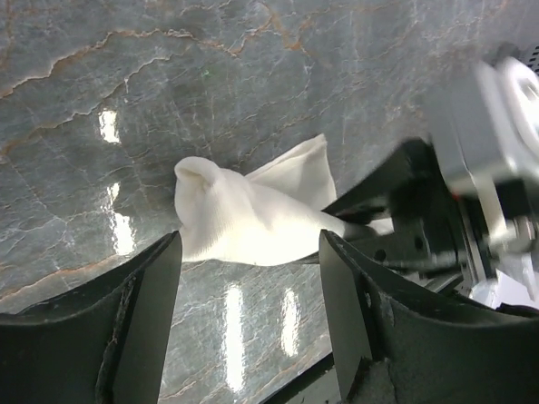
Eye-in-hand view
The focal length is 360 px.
| gripper advance to level with the cloth located at column 261, row 217 | 30 mm |
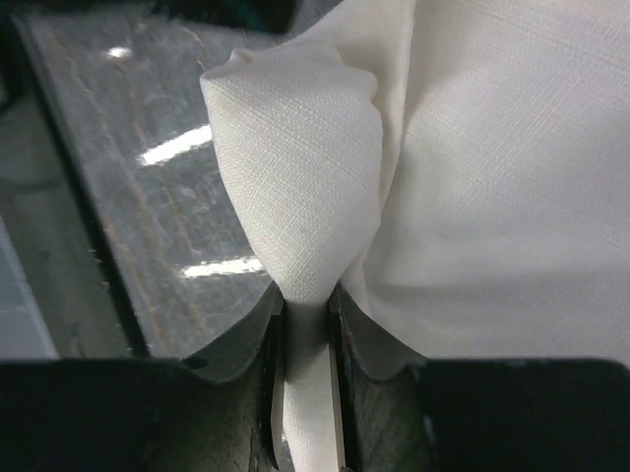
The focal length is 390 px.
| gripper advance to level with the cloth located at column 427, row 152 | 20 mm |
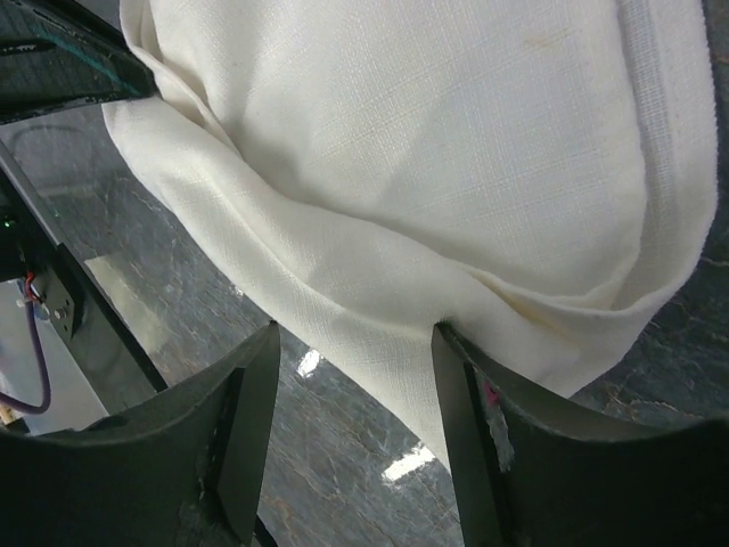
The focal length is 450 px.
| gripper advance to level with the cloth located at column 494, row 165 | 26 mm |
